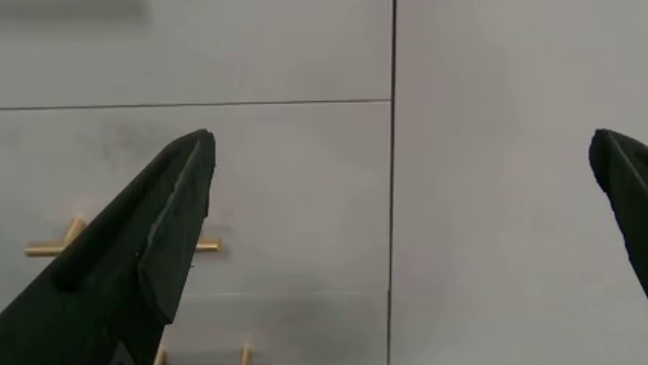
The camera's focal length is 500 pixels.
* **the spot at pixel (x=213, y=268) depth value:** 452 millimeters
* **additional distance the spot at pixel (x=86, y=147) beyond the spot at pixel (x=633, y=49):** 77 millimeters
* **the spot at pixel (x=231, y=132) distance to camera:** 334 millimeters
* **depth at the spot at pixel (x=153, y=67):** 301 millimeters
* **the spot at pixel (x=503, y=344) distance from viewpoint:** 558 millimeters
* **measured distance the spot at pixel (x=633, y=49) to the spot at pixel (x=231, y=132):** 252 millimeters
